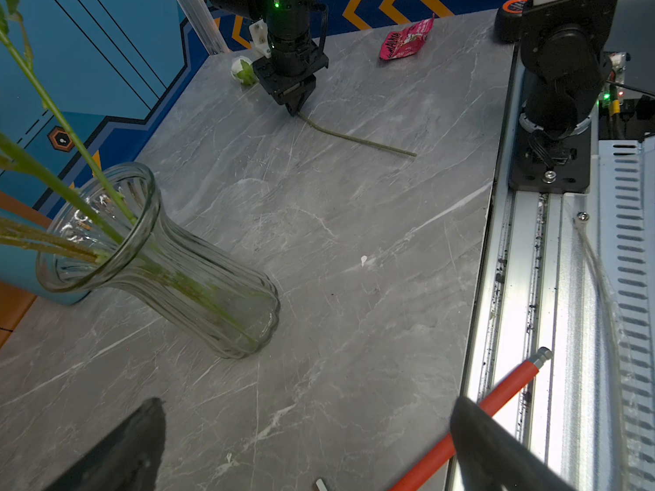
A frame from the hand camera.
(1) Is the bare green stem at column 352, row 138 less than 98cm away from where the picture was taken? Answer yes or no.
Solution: yes
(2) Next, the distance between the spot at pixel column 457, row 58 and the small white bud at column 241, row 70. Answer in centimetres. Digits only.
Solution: 41.0
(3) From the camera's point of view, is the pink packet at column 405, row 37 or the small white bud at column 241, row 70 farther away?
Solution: small white bud
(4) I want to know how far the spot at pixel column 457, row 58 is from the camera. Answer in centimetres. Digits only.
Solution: 48.2
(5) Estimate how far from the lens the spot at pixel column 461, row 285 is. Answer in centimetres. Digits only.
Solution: 32.1
